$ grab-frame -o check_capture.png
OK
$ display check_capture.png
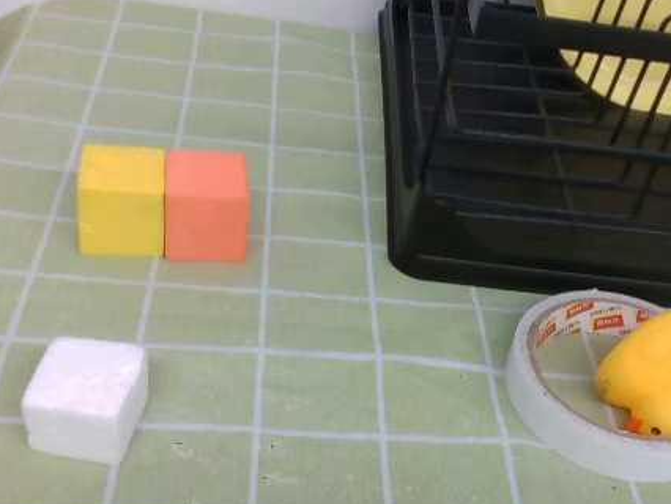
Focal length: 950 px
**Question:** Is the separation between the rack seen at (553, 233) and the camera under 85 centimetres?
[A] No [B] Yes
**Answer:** B

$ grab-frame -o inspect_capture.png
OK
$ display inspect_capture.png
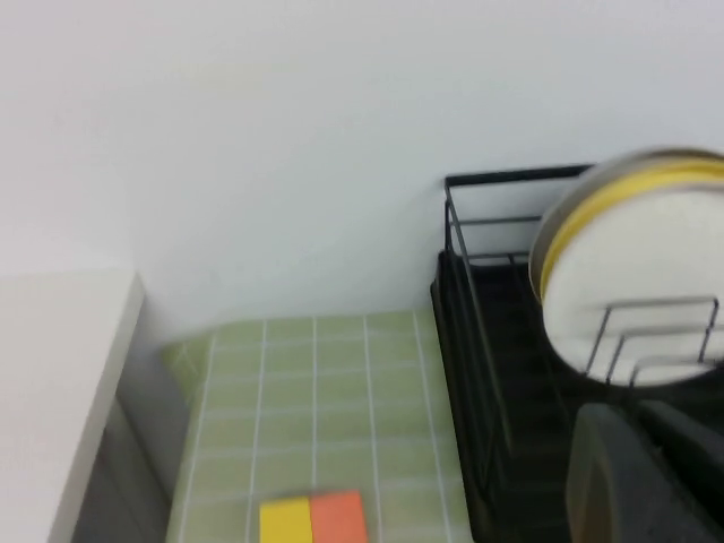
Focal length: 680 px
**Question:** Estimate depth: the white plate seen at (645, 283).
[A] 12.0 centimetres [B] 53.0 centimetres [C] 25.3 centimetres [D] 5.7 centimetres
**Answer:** B

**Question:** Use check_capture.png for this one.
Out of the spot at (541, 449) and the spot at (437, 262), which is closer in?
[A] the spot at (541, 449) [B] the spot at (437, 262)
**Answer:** A

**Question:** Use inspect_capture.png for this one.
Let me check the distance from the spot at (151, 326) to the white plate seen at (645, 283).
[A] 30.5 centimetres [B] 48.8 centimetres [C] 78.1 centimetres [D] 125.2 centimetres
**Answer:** B

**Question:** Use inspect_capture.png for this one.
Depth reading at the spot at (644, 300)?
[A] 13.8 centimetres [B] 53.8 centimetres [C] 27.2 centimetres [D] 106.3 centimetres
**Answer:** B

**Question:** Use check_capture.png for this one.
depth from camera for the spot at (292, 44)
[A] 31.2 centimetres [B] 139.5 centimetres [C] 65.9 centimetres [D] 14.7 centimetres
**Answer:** C

